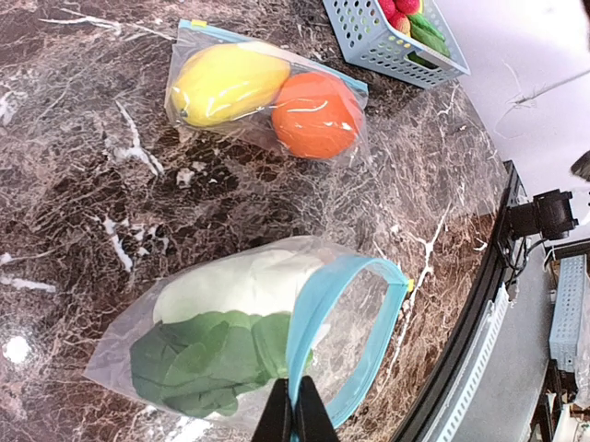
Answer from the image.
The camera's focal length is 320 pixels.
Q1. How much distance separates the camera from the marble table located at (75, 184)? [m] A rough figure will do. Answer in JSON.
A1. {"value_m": 0.18}

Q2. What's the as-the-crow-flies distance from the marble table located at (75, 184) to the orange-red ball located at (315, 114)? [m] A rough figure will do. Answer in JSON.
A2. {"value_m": 0.18}

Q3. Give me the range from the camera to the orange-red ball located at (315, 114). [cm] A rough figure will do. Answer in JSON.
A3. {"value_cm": 22}

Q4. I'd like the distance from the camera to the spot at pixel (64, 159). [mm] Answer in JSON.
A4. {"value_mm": 181}

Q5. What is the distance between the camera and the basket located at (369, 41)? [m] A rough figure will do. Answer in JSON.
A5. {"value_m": 0.31}

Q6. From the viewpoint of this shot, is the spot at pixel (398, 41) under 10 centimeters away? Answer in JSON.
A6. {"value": false}

